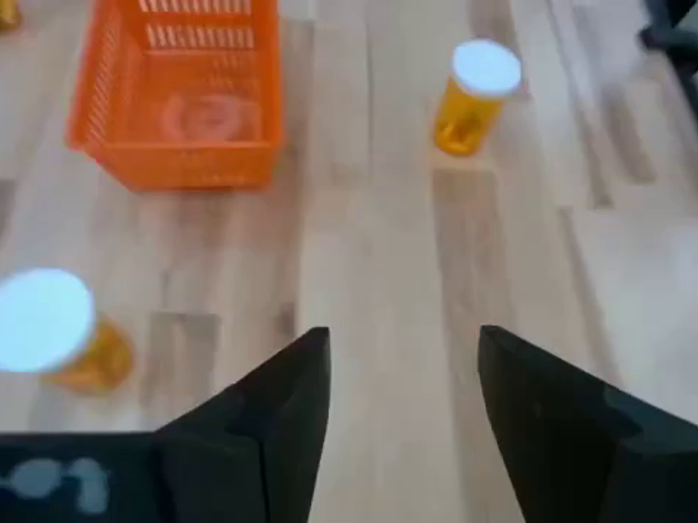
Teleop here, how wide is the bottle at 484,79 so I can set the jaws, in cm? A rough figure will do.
4 cm

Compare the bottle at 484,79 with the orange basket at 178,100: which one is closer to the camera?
the bottle

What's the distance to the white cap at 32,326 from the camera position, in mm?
189 mm

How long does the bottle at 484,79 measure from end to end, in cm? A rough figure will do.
7 cm

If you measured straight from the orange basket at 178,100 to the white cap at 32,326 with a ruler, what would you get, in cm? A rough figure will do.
20 cm

